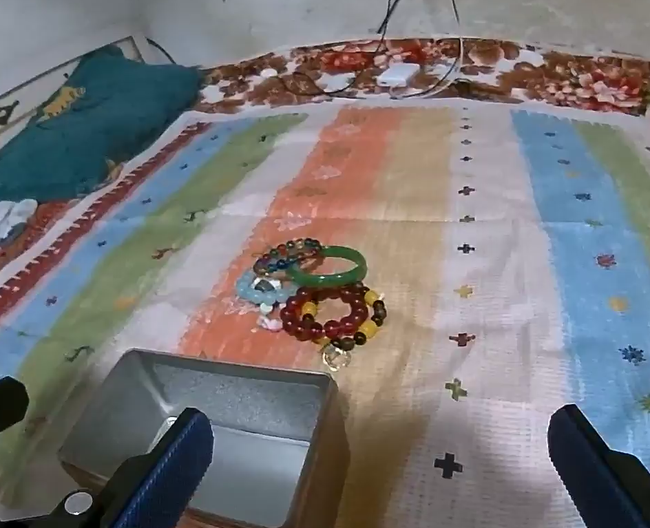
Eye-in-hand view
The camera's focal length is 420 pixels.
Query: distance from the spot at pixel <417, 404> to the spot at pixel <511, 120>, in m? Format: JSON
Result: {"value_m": 0.590}
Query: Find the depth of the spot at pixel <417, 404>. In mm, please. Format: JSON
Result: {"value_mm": 257}
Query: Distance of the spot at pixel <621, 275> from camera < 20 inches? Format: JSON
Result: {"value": true}
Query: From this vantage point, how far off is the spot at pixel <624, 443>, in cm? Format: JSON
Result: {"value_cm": 19.4}
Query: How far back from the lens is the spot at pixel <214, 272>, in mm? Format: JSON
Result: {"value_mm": 421}
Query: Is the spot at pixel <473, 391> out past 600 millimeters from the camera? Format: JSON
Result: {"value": false}
